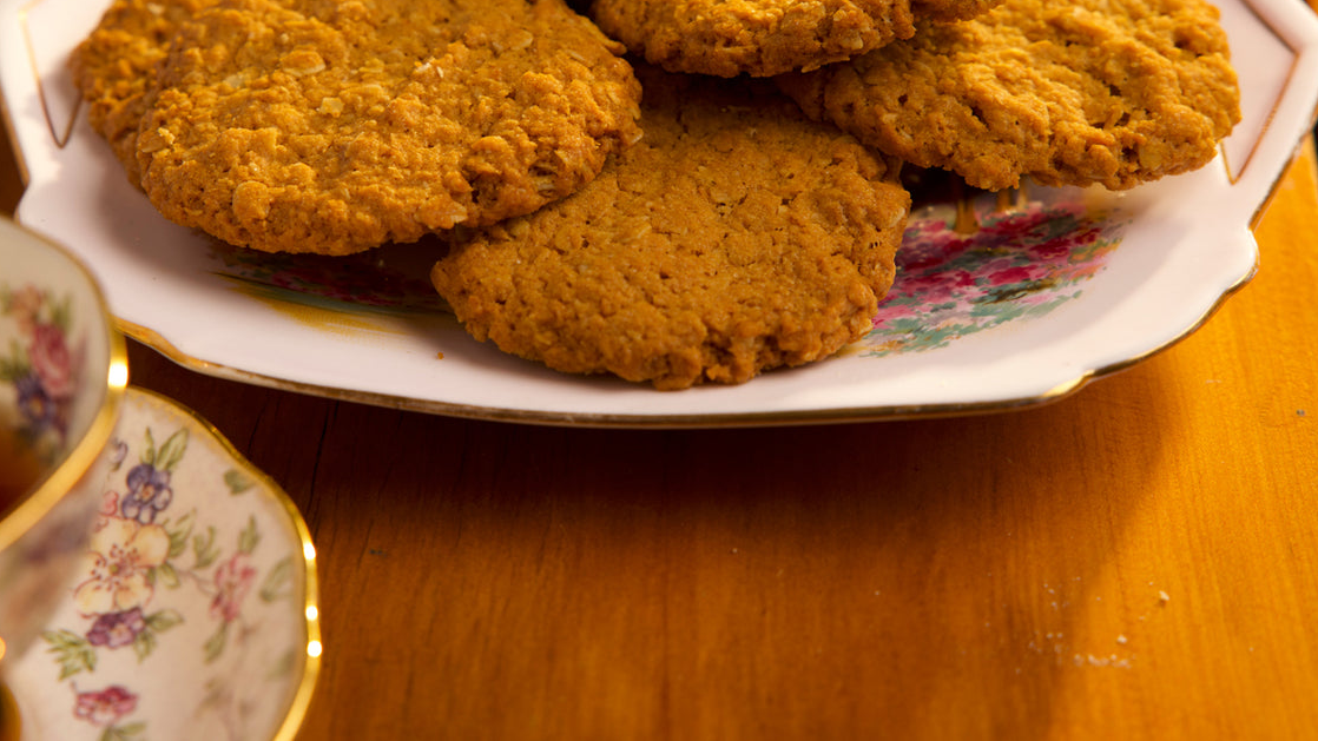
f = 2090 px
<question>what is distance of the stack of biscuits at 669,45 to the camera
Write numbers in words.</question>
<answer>fourteen inches</answer>
